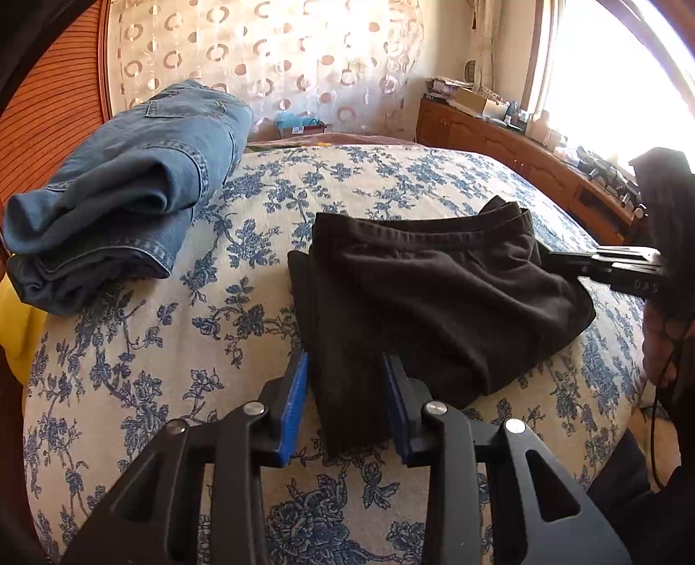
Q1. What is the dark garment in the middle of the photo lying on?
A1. It is lying on the bed with the floral cover.

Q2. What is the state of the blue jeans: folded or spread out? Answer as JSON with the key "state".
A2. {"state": "folded"}

Q3. From this vantage point, how far off is the blue-flowered bed cover at [174, 370], in cm? Just the number.
A3. 12.0

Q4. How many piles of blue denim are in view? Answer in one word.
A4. One

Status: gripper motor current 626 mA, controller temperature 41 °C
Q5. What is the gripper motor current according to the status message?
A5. 626 mA

